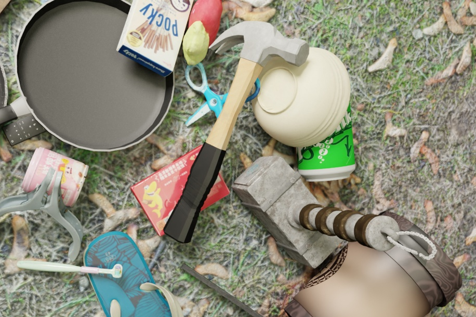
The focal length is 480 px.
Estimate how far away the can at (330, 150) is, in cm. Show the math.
Opposite edges: (348, 105), (348, 177)
Real span ≈ 11.4 cm
Span in the image = 177 − 105 = 72 px
Distance from the camera = focal length × real span / span in the image = 480 × 11.4 / 72 = 76.0 cm
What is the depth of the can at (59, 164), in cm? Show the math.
Opposite edges: (27, 168), (81, 188)
Real span ≈ 8.3 cm
Span in the image = √((81 − 27)² + (188 − 168)²) = 58 px
Distance from the camera = focal length × real span / span in the image = 480 × 8.3 / 58 = 68.7 cm
